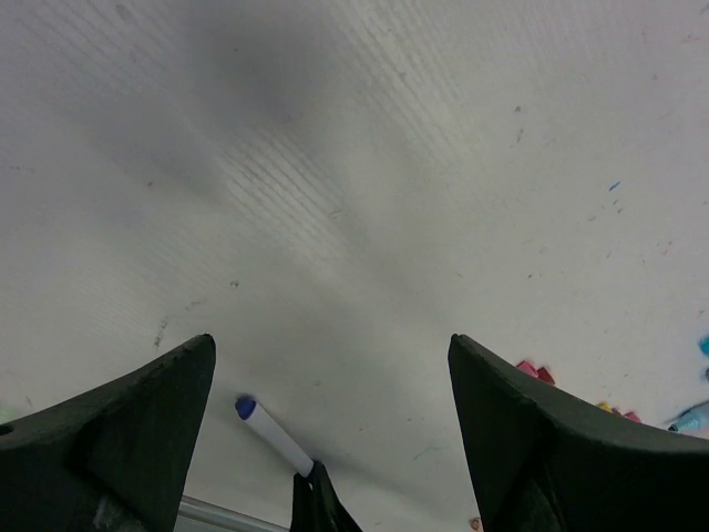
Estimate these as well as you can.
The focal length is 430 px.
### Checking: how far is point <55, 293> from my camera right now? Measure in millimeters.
The camera is 199mm from point <55, 293>.

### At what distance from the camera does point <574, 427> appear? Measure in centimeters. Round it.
Around 8cm.

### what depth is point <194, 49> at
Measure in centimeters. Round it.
Its depth is about 15cm.

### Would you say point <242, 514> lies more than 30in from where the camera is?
Nope.

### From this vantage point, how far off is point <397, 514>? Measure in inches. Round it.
The depth is 16in.

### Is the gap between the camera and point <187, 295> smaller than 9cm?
Nope.

